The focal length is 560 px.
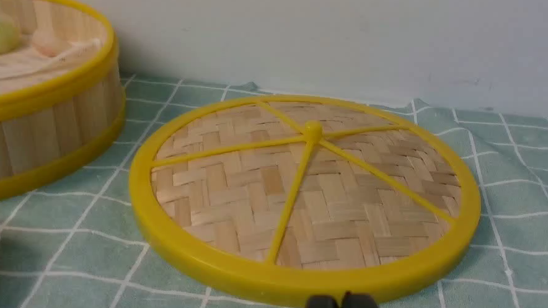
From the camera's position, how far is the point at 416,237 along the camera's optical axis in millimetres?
327

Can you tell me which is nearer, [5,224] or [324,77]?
[5,224]

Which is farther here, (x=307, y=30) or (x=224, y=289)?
(x=307, y=30)

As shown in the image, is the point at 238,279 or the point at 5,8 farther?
the point at 5,8

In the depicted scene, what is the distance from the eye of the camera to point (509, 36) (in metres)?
0.510

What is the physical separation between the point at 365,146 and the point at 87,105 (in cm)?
20.3

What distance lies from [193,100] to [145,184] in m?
0.188

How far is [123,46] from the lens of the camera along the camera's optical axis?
57.7cm

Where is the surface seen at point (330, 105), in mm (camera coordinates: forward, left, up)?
(481, -48, 41)

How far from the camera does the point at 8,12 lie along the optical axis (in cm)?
54.8

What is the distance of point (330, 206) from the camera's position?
344 mm

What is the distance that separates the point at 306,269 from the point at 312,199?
0.061 meters

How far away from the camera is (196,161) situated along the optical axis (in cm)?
39.2

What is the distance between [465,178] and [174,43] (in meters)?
0.319

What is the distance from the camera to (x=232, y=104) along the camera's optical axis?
476mm

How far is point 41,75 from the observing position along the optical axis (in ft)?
1.589

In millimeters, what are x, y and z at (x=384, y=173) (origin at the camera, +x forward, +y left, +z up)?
(375, -75, -13)

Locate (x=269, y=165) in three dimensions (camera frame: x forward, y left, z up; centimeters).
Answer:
(38.2, 0.3, -0.8)

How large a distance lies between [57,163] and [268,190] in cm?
15.8

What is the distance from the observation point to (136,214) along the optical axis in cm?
34.9

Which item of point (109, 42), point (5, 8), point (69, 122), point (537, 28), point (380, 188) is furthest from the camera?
point (5, 8)

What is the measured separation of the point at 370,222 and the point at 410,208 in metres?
0.032

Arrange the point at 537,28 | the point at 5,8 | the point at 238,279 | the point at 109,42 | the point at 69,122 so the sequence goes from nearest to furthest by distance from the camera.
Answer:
the point at 238,279, the point at 69,122, the point at 109,42, the point at 537,28, the point at 5,8
